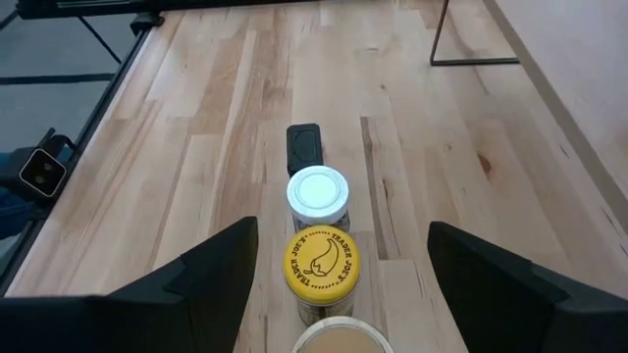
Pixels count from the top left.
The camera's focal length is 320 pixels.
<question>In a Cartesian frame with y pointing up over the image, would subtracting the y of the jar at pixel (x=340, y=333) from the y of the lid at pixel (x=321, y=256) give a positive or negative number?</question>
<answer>positive</answer>
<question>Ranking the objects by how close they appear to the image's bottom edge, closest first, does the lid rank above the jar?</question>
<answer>no</answer>
